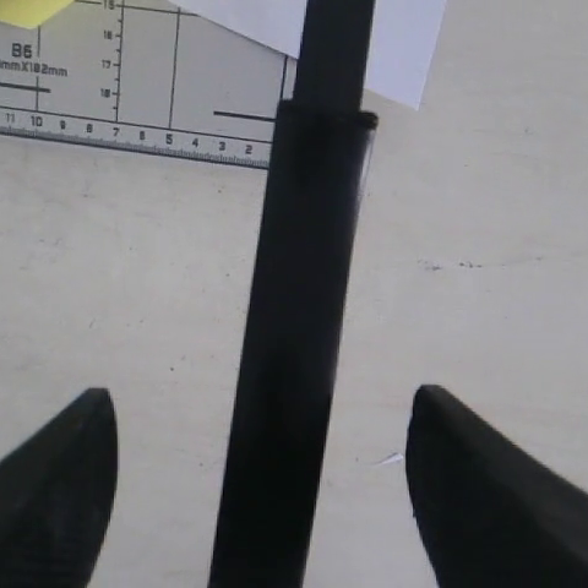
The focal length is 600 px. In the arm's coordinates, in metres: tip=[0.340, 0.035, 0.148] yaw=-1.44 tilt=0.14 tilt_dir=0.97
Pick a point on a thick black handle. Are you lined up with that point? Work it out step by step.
Thick black handle: pixel (292, 368)
Where the gripper would land: (262, 428)
Offset right in the image ≈ 0.006 m
Offset up in the image ≈ 0.016 m
Image right, in the arm's axes = (cos(yaw), sin(yaw)) = (cos(-1.44), sin(-1.44)) = (0.130, -0.991)
Image up, in the arm's axes = (-sin(yaw), cos(yaw)) = (0.991, 0.130)
Move = offset right · image right + offset up · image up = 0.006 · (0.130, -0.991) + 0.016 · (0.991, 0.130) = (0.017, -0.004) m
Target = tip + move = (0.340, 0.035) + (0.017, -0.004) = (0.357, 0.031) m
Distance to move = √(0.017² + (-0.004)²) = 0.017 m
Lined up (within 0.02 m)? 0.017 < 0.02, so yes
